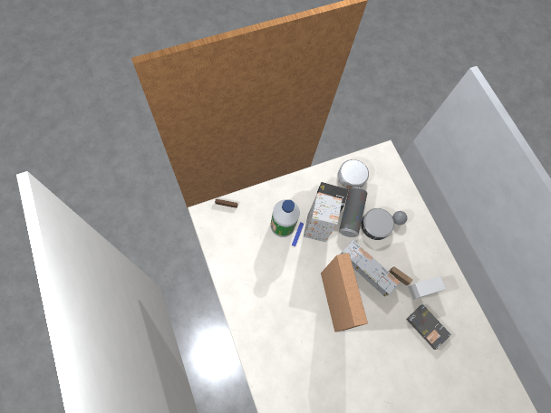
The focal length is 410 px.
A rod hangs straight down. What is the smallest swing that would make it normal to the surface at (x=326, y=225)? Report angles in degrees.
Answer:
89
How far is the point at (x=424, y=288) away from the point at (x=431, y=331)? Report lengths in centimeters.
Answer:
10.9
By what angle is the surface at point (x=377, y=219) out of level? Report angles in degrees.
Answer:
0
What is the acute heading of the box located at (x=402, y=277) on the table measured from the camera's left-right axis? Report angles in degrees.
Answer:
37
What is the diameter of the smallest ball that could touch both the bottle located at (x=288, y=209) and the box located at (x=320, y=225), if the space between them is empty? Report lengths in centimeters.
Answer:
2.8
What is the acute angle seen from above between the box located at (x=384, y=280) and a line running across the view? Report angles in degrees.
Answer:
44
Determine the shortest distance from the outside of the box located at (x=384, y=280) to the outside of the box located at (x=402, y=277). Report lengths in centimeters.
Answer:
1.1
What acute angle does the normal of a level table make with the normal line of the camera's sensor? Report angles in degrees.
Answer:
21
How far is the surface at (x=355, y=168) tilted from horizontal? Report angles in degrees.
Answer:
0
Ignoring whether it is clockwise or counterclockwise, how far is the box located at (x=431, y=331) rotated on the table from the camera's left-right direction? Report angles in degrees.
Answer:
49
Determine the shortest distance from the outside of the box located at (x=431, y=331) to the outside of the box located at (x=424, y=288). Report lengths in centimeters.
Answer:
1.9
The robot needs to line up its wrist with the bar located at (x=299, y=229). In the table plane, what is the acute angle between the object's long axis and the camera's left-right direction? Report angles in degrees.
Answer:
69
